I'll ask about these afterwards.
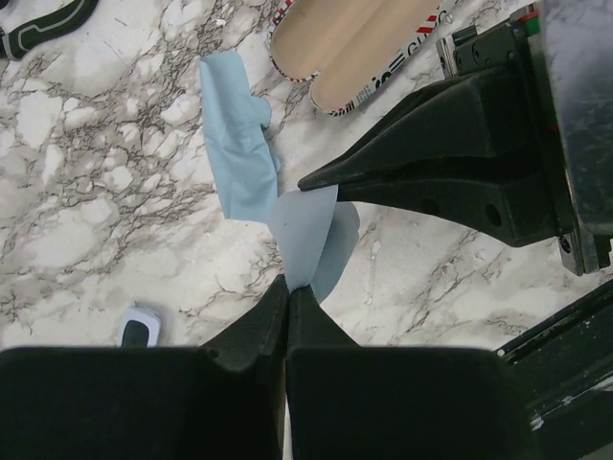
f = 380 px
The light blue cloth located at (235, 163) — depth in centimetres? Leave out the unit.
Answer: 33
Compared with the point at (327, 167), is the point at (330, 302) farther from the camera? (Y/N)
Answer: Y
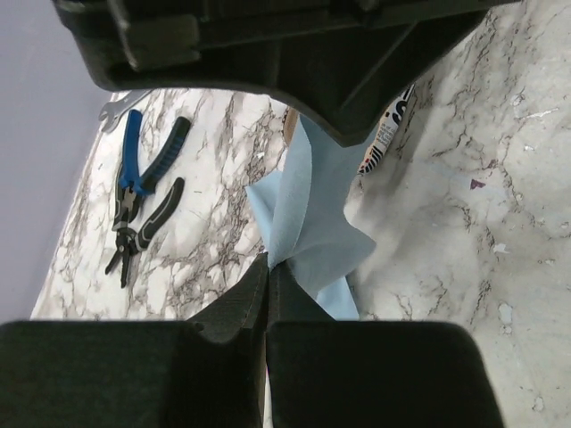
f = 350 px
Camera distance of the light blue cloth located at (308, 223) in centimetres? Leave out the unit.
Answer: 15
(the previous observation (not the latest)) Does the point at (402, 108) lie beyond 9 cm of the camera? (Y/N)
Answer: Y
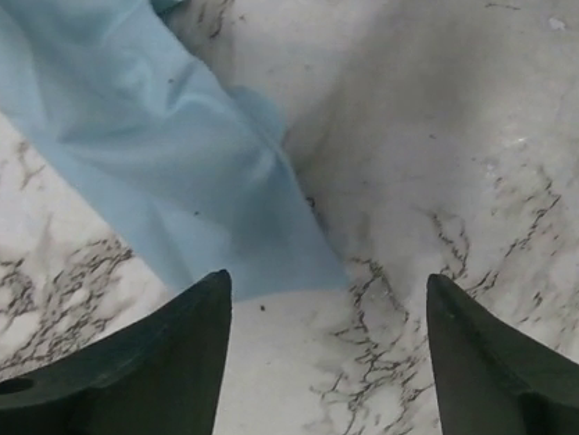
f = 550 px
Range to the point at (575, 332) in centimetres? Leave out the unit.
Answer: 16
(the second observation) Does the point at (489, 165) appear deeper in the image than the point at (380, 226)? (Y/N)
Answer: N
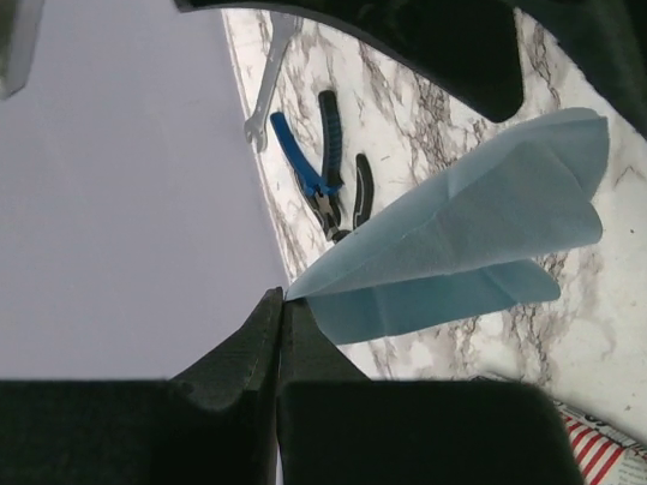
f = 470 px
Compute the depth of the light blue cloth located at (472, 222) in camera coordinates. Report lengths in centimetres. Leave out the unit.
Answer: 15
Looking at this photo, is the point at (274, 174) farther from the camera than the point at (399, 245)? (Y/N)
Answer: Y
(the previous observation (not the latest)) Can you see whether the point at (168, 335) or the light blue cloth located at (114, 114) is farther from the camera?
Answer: light blue cloth located at (114, 114)
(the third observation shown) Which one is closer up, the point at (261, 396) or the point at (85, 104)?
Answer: point at (85, 104)
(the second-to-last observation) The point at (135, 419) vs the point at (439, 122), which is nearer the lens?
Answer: point at (135, 419)
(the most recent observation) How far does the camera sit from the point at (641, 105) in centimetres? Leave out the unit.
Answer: 10
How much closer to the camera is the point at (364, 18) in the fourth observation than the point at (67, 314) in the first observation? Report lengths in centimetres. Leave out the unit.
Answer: 27
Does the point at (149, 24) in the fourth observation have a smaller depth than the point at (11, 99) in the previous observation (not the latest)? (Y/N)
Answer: N
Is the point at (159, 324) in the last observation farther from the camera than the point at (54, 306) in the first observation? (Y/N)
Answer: Y
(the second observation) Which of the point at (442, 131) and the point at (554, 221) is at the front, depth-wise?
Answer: point at (554, 221)
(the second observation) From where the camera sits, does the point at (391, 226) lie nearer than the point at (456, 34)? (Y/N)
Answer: N
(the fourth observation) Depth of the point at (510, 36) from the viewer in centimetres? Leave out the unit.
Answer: 16
